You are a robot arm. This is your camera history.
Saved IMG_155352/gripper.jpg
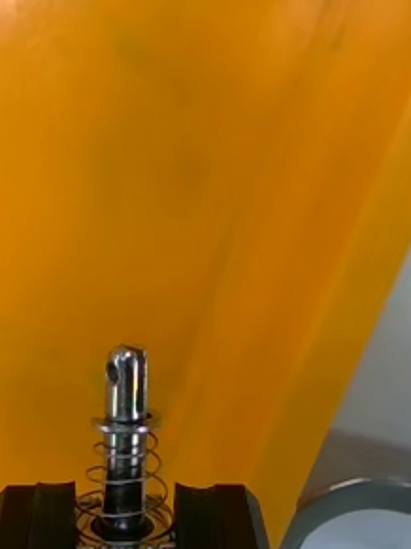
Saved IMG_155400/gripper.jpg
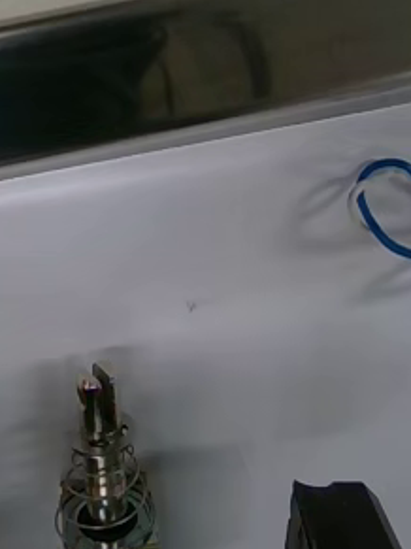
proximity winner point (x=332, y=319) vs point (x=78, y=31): point (x=78, y=31)
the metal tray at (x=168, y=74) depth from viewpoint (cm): 6
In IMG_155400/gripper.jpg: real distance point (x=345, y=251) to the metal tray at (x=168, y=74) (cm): 5
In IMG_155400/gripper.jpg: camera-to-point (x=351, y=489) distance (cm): 11
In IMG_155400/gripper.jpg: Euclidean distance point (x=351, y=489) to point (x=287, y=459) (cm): 2
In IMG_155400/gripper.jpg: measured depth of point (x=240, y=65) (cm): 6
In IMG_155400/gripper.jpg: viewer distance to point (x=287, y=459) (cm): 12
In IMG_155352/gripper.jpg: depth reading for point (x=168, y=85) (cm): 22
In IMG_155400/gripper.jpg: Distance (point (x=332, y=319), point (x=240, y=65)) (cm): 6
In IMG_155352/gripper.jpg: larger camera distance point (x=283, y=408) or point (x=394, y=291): point (x=394, y=291)
